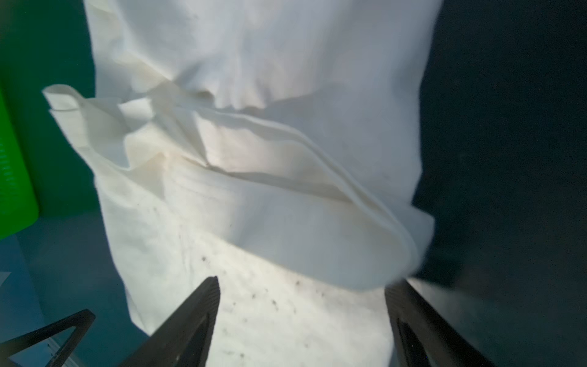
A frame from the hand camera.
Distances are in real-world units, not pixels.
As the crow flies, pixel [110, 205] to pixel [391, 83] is 22 centimeters.
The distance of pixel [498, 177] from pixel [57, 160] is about 38 centimeters.
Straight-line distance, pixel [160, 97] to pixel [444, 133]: 15 centimeters.
